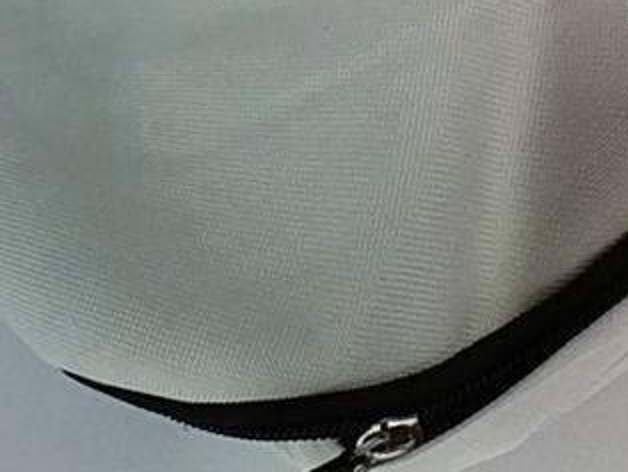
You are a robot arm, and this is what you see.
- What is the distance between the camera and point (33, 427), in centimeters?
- 34.5cm.
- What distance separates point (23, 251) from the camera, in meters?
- 0.142m.
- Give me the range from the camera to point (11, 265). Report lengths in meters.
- 0.140m.
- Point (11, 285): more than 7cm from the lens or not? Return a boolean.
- True
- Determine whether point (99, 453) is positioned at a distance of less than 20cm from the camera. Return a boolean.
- False
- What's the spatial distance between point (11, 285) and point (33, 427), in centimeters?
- 24.2cm.
